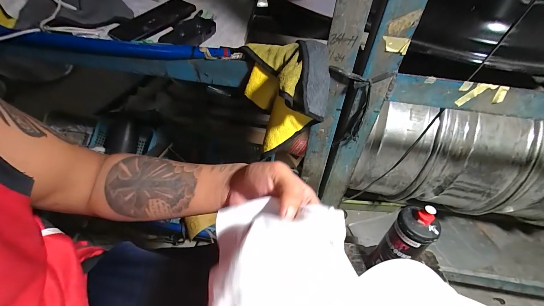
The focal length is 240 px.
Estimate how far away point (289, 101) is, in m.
0.323
